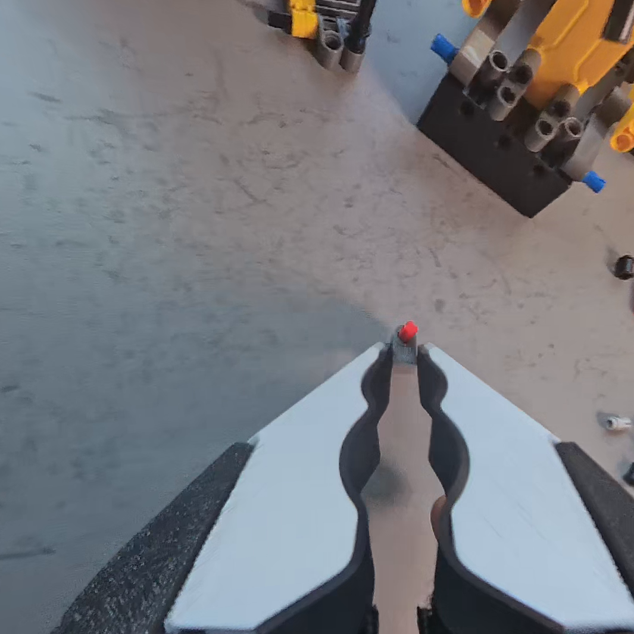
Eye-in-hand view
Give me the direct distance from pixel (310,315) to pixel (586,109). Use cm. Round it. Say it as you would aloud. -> thirteen centimetres
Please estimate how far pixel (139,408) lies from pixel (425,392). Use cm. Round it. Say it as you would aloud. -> eight centimetres
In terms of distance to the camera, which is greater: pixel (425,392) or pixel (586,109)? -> pixel (586,109)
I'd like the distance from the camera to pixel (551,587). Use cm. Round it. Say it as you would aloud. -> six centimetres
